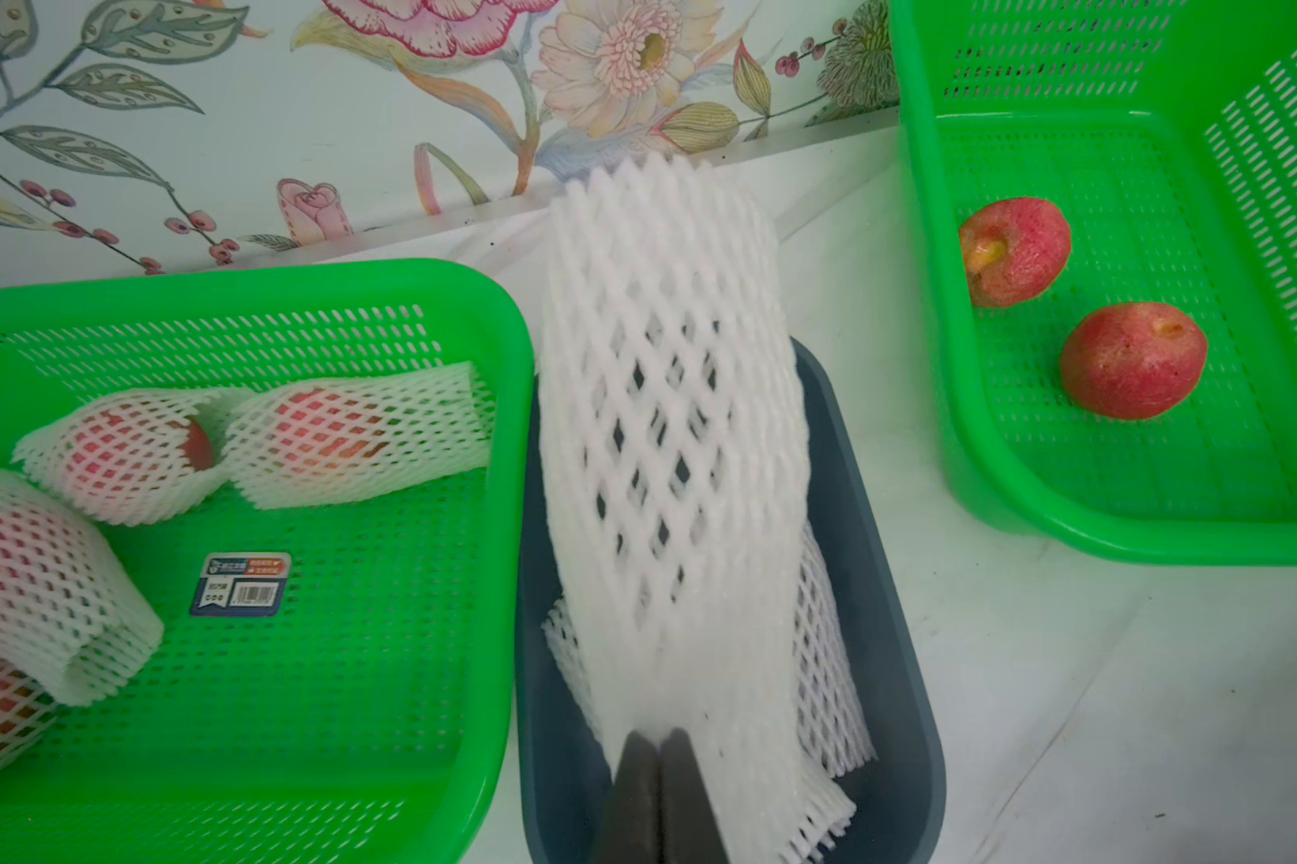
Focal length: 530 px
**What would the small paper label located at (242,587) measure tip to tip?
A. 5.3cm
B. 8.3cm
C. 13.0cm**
A. 5.3cm

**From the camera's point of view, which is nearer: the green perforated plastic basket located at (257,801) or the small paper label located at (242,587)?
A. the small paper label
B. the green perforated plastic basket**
B. the green perforated plastic basket

